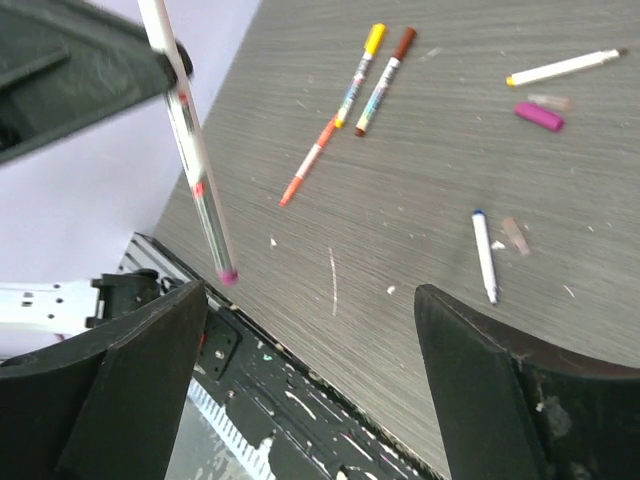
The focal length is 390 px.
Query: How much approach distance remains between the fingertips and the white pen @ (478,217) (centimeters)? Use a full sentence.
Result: The along-axis distance from the fingertips to the white pen @ (478,217) works out to 15.8 centimeters.
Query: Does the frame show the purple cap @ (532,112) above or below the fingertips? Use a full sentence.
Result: The purple cap @ (532,112) appears above the fingertips in the frame.
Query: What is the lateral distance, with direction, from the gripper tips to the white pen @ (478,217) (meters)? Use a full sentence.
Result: The TCP must translate sideways to align with the white pen @ (478,217), by 0.147 meters to the right.
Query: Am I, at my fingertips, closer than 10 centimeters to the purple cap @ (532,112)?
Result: No
